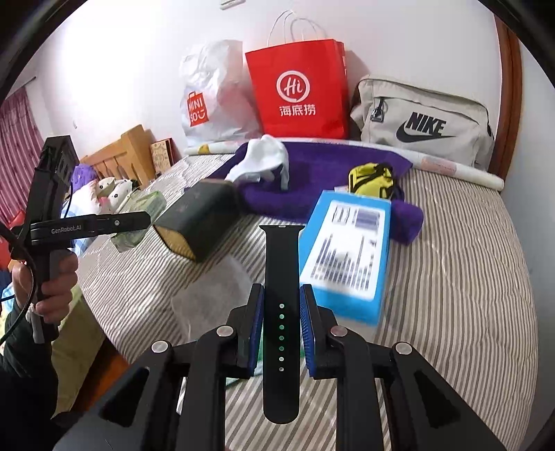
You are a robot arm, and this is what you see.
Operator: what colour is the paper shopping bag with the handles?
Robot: red
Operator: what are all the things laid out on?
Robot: they're on a surface covered with a grey and white striped cloth.
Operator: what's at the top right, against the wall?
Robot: a pale bag with a nike logo
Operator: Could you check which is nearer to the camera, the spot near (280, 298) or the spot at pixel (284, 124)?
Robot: the spot near (280, 298)
